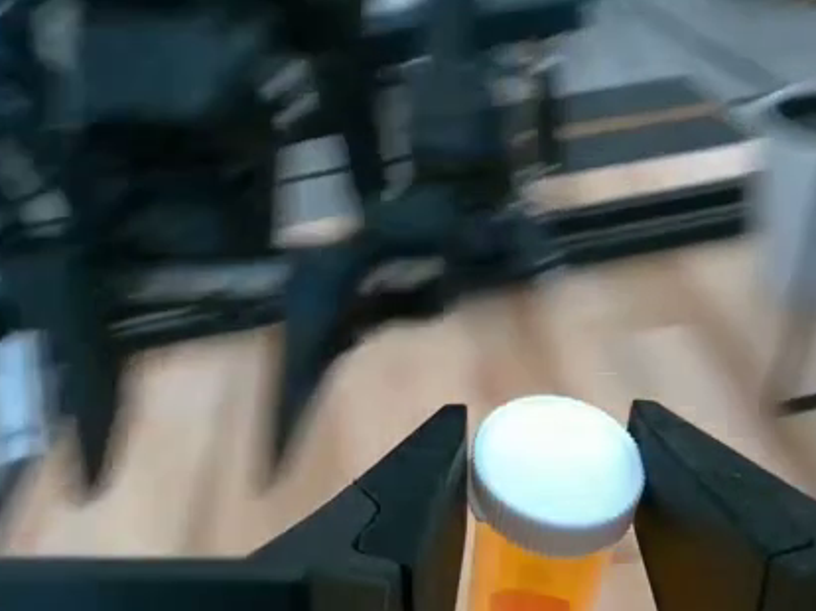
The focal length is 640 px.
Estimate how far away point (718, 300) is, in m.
0.519
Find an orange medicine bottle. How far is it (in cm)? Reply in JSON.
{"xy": [556, 460], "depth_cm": 9.3}
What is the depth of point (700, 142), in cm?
263.8
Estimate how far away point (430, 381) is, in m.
0.480
